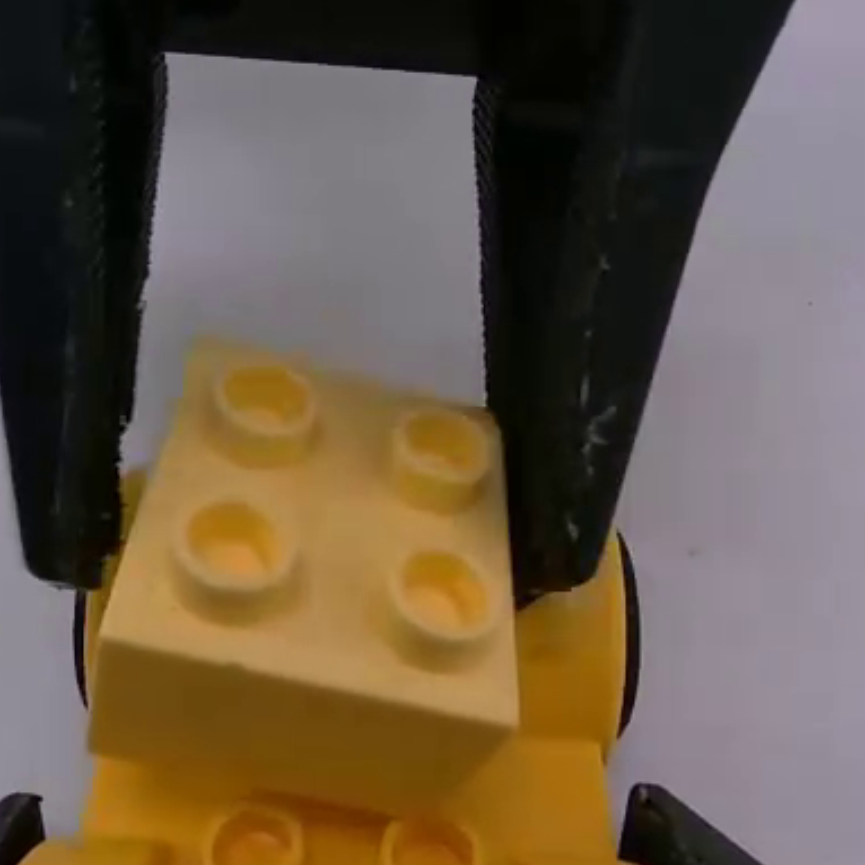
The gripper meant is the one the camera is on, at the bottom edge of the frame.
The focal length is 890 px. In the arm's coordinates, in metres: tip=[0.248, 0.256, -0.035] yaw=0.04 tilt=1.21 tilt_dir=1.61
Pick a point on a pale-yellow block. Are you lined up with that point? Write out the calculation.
Pale-yellow block: at (328, 531)
Going straight down, the gripper lands at: (336, 841)
Offset right in the picture ≈ -0.001 m
Offset up in the picture ≈ 0.011 m
Picture right, in the arm's axes = (cos(yaw), sin(yaw)) = (cos(0.04), sin(0.04)) = (0.999, 0.040)
Picture up, in the arm's axes = (-sin(yaw), cos(yaw)) = (-0.040, 0.999)
Move = offset right × picture right + offset up × picture up = -0.001 × (0.999, 0.040) + 0.011 × (-0.040, 0.999) = (-0.001, 0.011) m
New position = tip + move = (0.248, 0.256) + (-0.001, 0.011) = (0.247, 0.267) m
Distance to move = √((-0.001)² + 0.011²) = 0.011 m
Lined up (within 0.02 m)? 0.011 < 0.02, so yes
